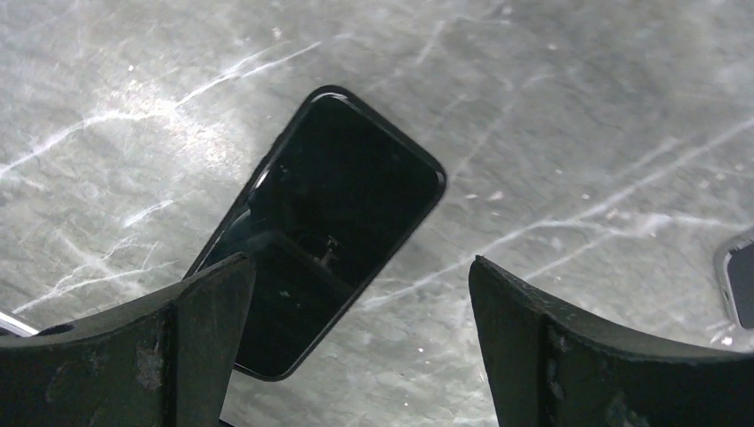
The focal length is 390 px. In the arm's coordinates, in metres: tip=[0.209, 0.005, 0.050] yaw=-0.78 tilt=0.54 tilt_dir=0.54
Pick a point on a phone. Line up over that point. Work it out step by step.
Phone: pixel (344, 189)
Going straight down, the gripper lands at: (352, 226)
Error right in the image: about -0.003 m
Error up in the image: about 0.019 m
Image right, in the arm's axes = (cos(yaw), sin(yaw)) = (cos(-0.78), sin(-0.78)) = (0.711, -0.703)
Image up, in the arm's axes = (-sin(yaw), cos(yaw)) = (0.703, 0.711)
Move = error right * image right + error up * image up = -0.003 * (0.711, -0.703) + 0.019 * (0.703, 0.711) = (0.011, 0.016) m
Target = tip + move = (0.209, 0.005) + (0.011, 0.016) = (0.220, 0.021) m
Length of the move = sqrt(0.011^2 + 0.016^2) = 0.019 m
Lined up to begin with (within 0.02 m)? 0.019 < 0.02, so yes
